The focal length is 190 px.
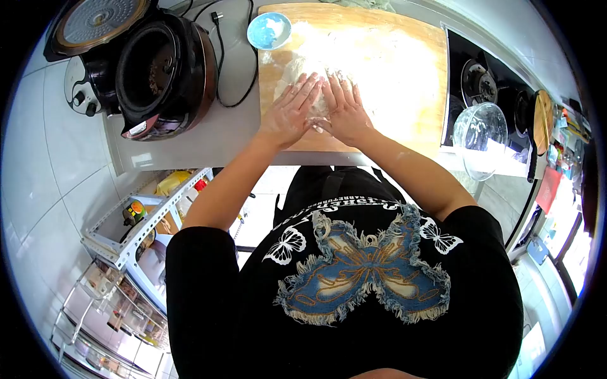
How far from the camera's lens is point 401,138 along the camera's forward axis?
0.510 m

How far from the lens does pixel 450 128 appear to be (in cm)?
49.4

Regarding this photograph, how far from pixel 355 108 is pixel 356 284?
1.196 feet

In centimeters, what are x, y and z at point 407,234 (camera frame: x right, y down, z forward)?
(12.1, 5.2, 19.0)

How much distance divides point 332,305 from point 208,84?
48.9 centimetres

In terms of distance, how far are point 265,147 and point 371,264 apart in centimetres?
28.9

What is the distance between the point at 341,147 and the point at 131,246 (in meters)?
0.707

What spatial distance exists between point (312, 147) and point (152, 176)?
2.756 ft

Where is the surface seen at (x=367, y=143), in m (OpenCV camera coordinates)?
(0.136, -0.089, 0.368)

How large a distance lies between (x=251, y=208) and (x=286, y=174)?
0.442 meters

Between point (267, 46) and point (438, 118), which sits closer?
point (267, 46)

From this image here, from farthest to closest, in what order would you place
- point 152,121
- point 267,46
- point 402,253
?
point 267,46
point 152,121
point 402,253

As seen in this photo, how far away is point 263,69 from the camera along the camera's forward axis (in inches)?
17.76

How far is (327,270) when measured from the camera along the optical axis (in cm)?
18.9

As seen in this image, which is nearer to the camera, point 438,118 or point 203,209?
point 203,209

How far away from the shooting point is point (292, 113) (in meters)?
0.378

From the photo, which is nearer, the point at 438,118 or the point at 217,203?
the point at 217,203

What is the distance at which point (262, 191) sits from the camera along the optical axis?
4.902 feet

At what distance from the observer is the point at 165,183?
704mm

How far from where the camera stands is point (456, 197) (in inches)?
9.34

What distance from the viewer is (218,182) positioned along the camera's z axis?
33.8 cm

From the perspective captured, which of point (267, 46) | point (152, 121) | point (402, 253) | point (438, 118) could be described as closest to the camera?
point (402, 253)

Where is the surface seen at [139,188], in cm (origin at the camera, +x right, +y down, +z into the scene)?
(-78.3, 0.1, 71.0)
